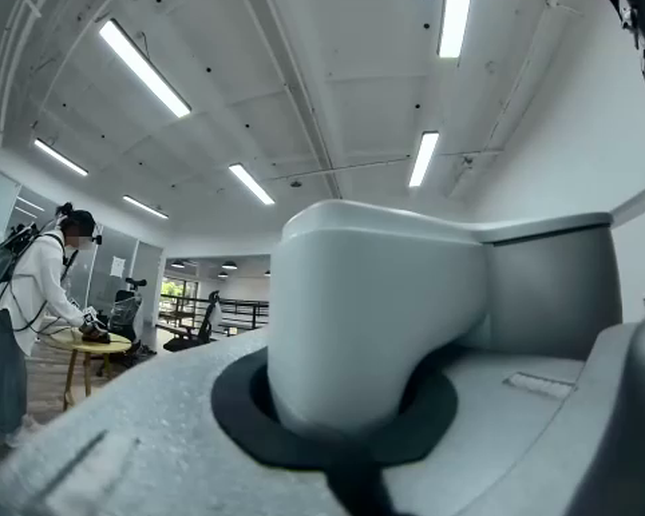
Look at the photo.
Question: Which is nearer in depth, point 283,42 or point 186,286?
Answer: point 283,42

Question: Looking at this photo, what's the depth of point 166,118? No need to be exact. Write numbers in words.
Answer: two hundred fourteen centimetres

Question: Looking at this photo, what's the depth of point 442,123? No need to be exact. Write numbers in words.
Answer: two hundred twelve centimetres

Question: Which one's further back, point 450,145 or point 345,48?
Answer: point 450,145

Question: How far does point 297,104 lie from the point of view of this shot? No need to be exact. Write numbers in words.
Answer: one hundred ninety-seven centimetres

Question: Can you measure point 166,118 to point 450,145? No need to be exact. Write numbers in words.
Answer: four hundred forty-two centimetres

